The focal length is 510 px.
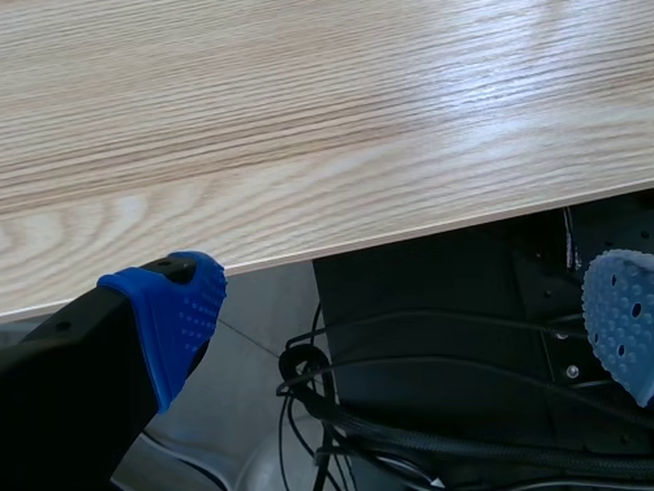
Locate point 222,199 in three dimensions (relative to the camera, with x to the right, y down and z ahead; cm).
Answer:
(-3.8, -1.7, 19.3)

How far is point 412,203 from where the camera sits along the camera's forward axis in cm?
18.8

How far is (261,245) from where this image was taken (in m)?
0.19

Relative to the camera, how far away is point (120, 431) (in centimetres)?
8.8

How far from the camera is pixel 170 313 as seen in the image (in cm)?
9.9

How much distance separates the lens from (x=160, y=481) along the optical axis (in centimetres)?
88.4

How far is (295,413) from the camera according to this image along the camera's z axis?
826 mm

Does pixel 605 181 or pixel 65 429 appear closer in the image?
pixel 65 429

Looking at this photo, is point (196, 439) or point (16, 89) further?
point (196, 439)

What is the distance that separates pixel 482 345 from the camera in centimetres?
39.3

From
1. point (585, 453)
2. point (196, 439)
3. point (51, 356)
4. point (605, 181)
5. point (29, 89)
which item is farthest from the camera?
point (196, 439)

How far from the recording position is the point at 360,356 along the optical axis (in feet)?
1.31

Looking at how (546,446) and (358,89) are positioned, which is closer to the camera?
(358,89)

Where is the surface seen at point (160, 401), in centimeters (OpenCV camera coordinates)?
(-3.2, 3.0, 10.0)

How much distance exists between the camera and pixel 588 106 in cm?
19.0

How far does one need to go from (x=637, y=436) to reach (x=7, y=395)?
0.43 m

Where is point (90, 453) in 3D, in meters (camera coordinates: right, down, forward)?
(-0.036, 0.032, 0.081)

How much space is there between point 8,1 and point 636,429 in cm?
46.0

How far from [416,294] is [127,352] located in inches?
13.13

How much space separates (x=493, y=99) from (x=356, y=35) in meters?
0.06

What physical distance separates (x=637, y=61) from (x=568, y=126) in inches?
1.57

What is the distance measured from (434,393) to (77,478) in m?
0.34

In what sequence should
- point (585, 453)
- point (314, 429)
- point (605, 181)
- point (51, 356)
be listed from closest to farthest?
1. point (51, 356)
2. point (605, 181)
3. point (585, 453)
4. point (314, 429)
